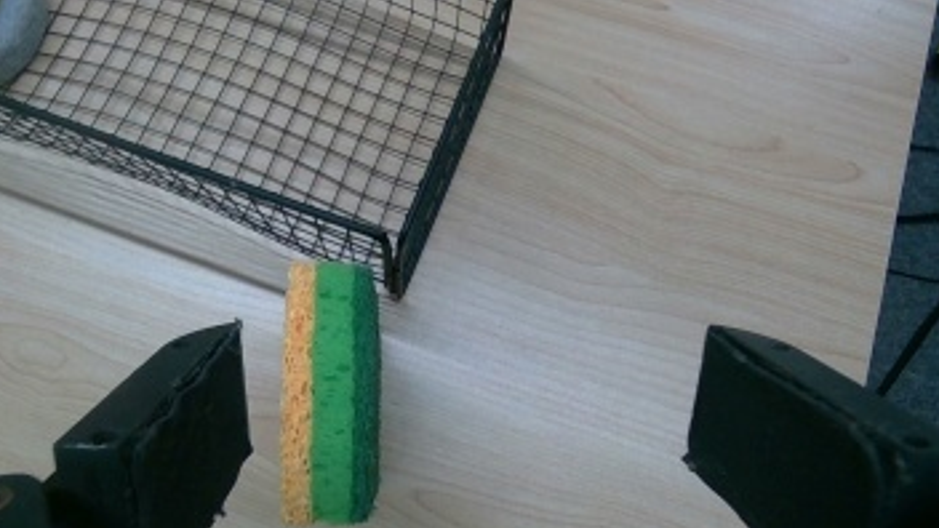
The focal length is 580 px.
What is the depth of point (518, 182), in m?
0.285
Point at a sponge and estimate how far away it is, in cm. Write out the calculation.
Location: (329, 393)
Endpoints: (329, 265), (329, 521)
Apparent size = 521 - 265 = 256 px
True size ≈ 7.4 cm
Depth = focal length × true size / apparent size = 580 × 7.4 / 256 = 16.8 cm
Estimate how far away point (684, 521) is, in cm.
24.9
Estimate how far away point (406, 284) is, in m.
0.270
